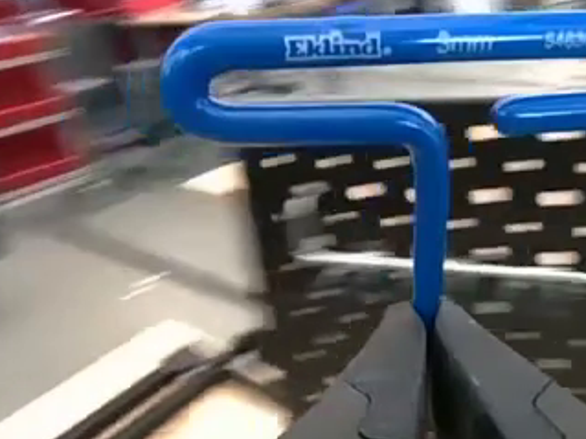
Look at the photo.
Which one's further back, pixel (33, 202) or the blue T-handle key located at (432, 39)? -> pixel (33, 202)
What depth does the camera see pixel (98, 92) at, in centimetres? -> approximately 379.2 cm
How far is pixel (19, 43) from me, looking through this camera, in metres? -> approximately 3.338 m
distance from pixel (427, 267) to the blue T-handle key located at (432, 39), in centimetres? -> approximately 3.8 cm
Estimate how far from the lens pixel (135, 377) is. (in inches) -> approximately 31.0 in
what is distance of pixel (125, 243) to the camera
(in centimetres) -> approximately 324.3 cm
